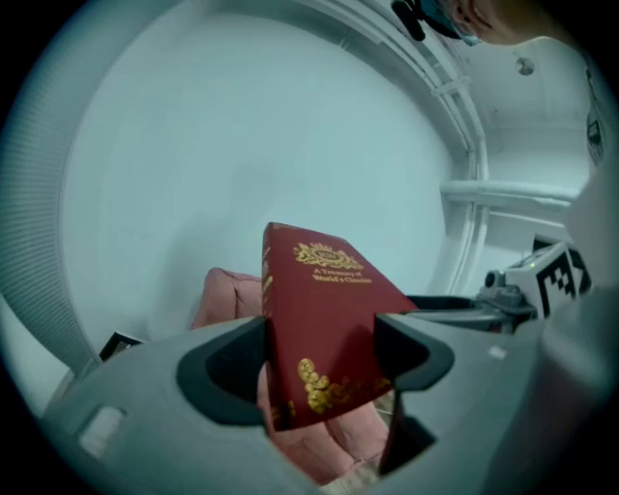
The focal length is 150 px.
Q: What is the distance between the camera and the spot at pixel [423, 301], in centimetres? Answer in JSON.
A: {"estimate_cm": 15.7}
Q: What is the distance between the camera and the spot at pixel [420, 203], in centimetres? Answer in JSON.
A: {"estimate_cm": 126.1}
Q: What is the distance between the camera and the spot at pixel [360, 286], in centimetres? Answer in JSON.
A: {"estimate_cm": 13.6}
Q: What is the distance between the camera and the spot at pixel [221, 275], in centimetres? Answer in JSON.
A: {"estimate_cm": 57.2}
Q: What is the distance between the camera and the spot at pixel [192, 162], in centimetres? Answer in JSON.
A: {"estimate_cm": 57.0}
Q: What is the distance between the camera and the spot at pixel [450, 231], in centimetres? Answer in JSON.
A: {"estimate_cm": 161.4}
